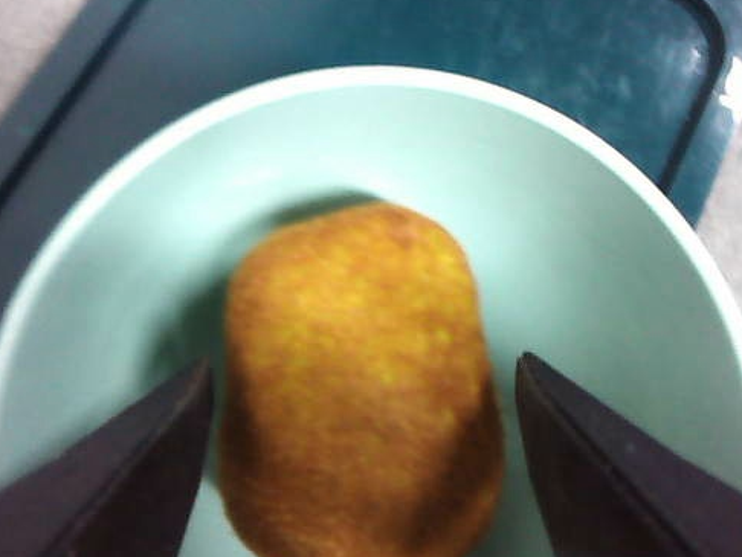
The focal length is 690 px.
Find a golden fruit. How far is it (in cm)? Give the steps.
Pixel: (359, 383)
Edges: (222, 388), (495, 388)
Span in pixels = 495 - 222 = 273 px
Real span ≈ 5.0 cm
Distance from the camera = focal length · real span / span in pixels = 690 · 5.0 / 273 = 12.6 cm
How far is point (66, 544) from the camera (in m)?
0.075
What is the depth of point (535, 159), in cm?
13.0
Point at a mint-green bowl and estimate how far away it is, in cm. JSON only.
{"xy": [599, 238], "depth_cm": 13.2}
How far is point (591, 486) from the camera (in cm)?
9.0
